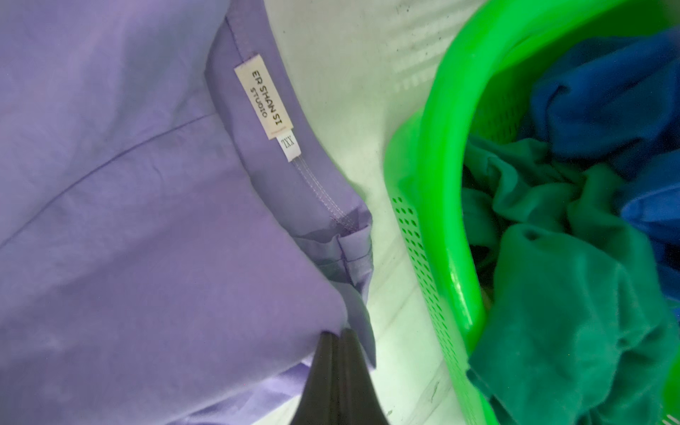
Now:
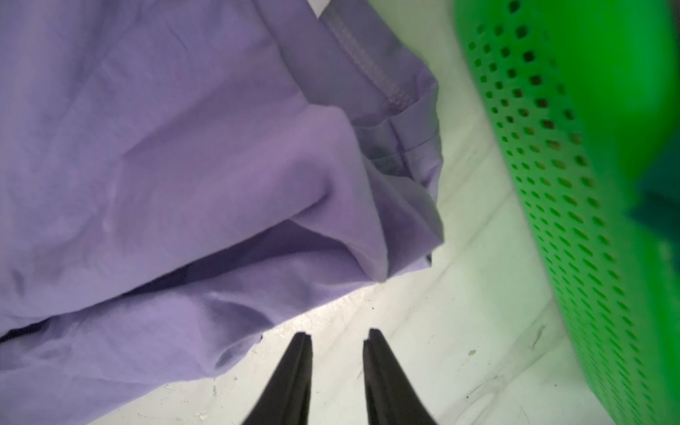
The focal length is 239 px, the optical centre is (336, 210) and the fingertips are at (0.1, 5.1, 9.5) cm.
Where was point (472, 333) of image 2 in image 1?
[390, 395]
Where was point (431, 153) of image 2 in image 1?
[366, 264]
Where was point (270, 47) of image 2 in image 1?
[244, 178]
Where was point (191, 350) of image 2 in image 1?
out of view
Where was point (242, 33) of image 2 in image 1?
[219, 166]
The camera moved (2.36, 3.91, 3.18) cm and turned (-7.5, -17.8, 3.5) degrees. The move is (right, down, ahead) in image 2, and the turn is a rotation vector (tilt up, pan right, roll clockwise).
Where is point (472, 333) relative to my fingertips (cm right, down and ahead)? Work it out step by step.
Same point in image 1: (390, 395)
Lens distortion: small, but non-square pixels can throw off triangulation
Depth ≈ 17.4 cm
Right of the camera ≈ 10.0 cm
Down from the camera ≈ 8.4 cm
Offset = (right, down, depth) − fingertips = (10.0, 8.4, 17.4) − (0.1, 5.1, 9.5) = (9.9, 3.3, 7.9) cm
Between the fingers? no
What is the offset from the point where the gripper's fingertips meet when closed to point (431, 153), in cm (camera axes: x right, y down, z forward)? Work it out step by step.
Same point in image 1: (366, 264)
Lens distortion: small, but non-square pixels can throw off triangulation
Depth ≈ 13.0 cm
Right of the camera ≈ 5.2 cm
Down from the camera ≈ -2.9 cm
Offset = (right, down, depth) − fingertips = (5.2, -2.9, 13.0) − (0.1, 5.1, 9.5) = (5.1, -8.0, 3.5) cm
Between the fingers? no
